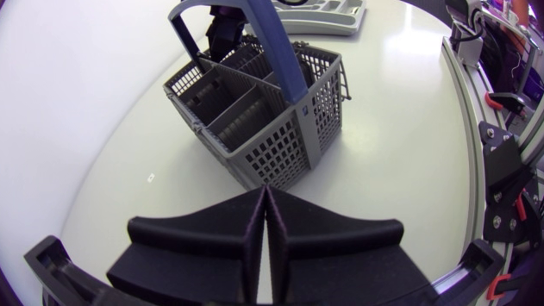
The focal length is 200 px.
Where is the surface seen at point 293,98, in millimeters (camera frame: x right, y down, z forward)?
(18, -44, 154)

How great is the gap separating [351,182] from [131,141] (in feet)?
1.699

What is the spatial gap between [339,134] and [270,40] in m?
0.181

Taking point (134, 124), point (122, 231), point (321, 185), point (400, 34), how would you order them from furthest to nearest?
point (134, 124), point (400, 34), point (122, 231), point (321, 185)

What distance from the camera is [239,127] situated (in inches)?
8.66

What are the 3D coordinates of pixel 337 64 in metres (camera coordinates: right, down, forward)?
(0.071, -0.093, 0.184)

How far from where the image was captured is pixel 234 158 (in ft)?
0.499

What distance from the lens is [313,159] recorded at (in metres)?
0.230

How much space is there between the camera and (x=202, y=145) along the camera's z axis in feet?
1.091

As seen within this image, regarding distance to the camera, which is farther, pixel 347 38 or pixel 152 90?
pixel 152 90

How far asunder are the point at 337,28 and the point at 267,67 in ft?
0.850

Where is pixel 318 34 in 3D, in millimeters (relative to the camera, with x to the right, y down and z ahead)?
(125, -305, 432)

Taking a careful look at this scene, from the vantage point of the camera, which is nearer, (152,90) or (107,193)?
(107,193)

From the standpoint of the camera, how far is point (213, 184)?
28.0 cm

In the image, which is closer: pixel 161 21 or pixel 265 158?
pixel 265 158

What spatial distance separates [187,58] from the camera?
610mm

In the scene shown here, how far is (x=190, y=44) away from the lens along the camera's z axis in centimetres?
25.8

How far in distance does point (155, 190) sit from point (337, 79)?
34.2 cm

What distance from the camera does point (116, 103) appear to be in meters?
0.504

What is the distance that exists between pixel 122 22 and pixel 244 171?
713 mm

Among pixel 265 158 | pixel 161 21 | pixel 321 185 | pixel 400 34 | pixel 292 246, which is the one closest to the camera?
pixel 292 246

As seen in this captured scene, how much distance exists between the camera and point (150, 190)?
0.311 metres

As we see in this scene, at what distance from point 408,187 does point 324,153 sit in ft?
0.397
